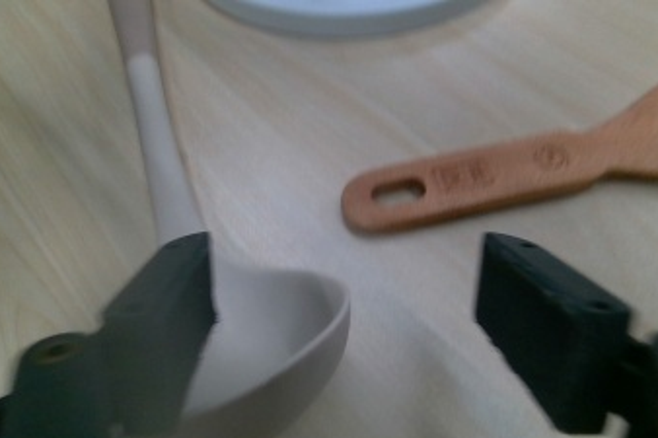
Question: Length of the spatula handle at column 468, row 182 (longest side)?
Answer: around 9.3 cm

